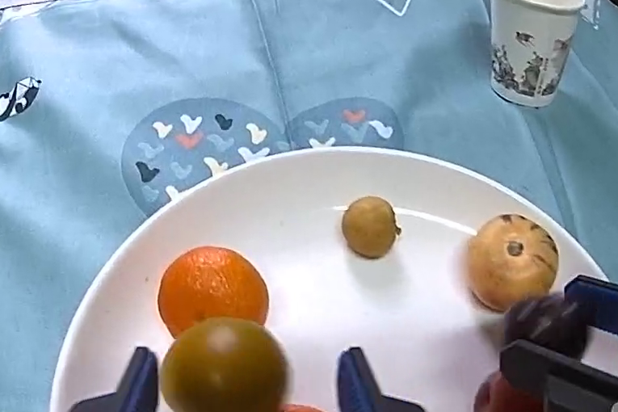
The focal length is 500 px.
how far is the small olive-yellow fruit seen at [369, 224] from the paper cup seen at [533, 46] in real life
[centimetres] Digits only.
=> 18.3
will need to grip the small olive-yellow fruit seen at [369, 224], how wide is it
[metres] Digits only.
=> 0.026
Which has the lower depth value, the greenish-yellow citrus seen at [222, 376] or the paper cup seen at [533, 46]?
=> greenish-yellow citrus
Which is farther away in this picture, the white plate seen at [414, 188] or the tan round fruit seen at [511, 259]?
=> white plate
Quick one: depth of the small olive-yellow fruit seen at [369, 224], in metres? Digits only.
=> 0.226
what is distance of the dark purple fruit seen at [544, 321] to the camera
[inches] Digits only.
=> 5.0
